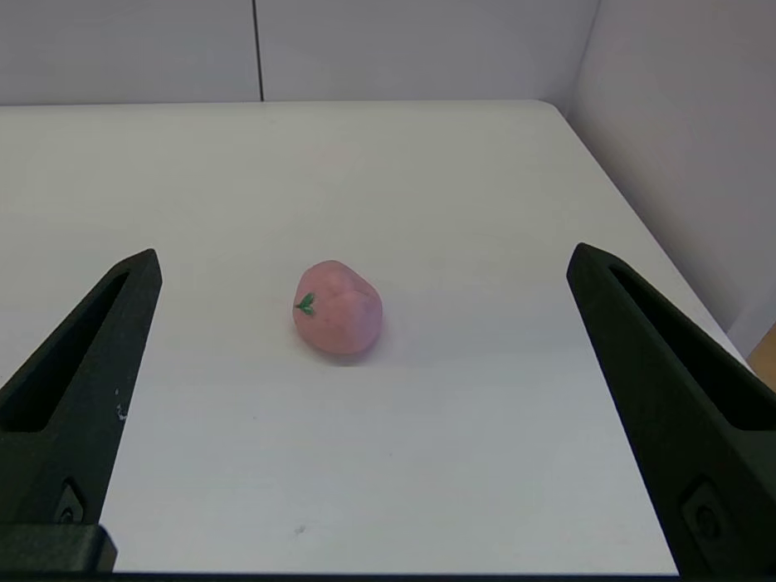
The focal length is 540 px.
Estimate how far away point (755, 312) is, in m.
0.383
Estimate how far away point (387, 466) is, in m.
0.279
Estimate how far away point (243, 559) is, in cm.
24.4
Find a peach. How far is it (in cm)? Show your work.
Position in the image: (338, 308)
Endpoints: (296, 291), (381, 329)
Size in the image = √((381 − 296)² + (329 − 291)²) = 93 px
Real size ≈ 5.6 cm
Depth = focal length × real size ÷ size in the image = 540 × 5.6 ÷ 93 = 32.5 cm
